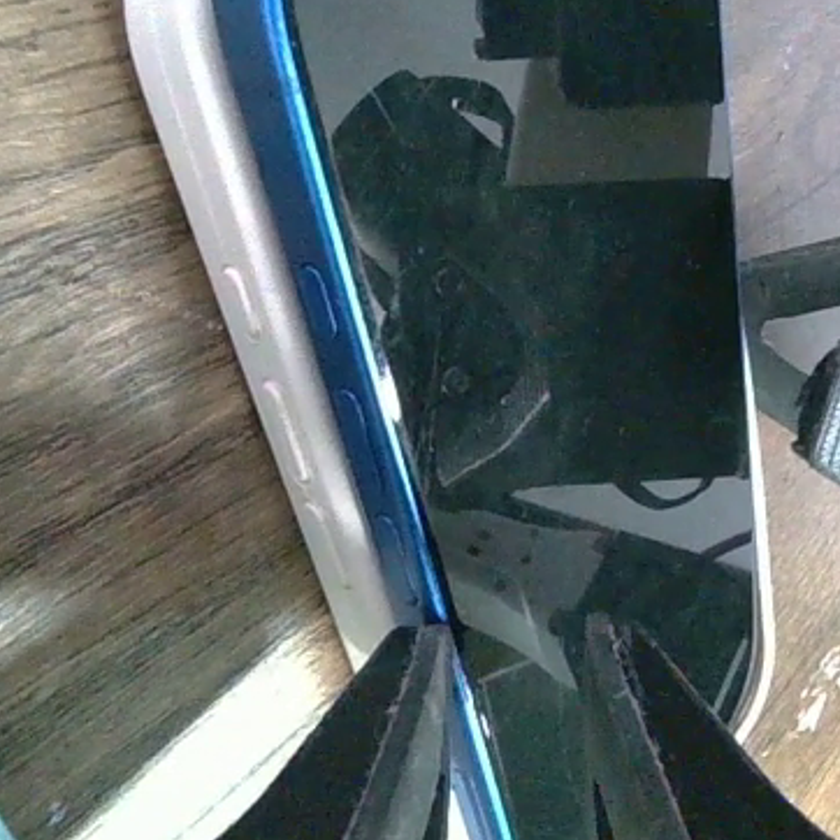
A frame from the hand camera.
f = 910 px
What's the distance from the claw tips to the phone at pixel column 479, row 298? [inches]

Something like 1.6 inches.

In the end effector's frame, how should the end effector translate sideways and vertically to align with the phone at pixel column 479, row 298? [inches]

The gripper should go 0.1 inches left and 1.5 inches up.

